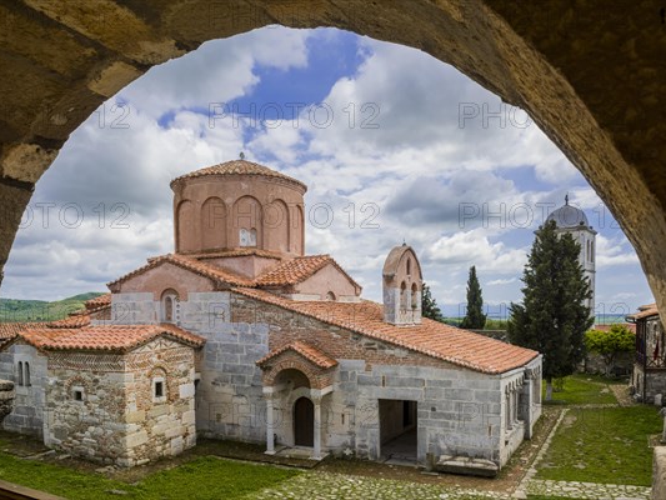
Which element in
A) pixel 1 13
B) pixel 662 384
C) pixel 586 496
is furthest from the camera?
pixel 662 384

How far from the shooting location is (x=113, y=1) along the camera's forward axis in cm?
138

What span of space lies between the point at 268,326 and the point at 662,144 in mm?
11529

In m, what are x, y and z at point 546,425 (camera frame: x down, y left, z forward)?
(4.96, -6.03, 13.92)

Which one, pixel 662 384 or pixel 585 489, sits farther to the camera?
pixel 662 384

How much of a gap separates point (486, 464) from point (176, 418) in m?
6.78

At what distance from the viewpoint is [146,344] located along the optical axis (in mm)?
10717

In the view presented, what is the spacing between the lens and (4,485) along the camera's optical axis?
182 centimetres

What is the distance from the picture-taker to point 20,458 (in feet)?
34.8

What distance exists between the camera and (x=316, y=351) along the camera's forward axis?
439 inches

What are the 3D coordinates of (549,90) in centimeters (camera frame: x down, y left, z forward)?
(-30, -41, 94)

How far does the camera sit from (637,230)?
1.00 meters

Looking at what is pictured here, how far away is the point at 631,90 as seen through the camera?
2.57ft

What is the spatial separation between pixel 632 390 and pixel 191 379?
1711 cm

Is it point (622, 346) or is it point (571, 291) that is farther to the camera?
point (622, 346)

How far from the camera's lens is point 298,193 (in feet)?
53.5

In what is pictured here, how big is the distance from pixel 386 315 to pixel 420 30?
483 inches

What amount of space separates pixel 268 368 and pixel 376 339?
260 cm

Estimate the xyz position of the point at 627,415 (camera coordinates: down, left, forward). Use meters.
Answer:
(5.09, -9.05, 15.14)

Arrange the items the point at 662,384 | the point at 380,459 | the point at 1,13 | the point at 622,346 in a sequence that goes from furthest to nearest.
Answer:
the point at 622,346, the point at 662,384, the point at 380,459, the point at 1,13

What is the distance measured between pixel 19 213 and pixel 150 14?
3.75 feet

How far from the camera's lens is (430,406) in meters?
10.3

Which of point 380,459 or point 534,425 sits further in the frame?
point 534,425
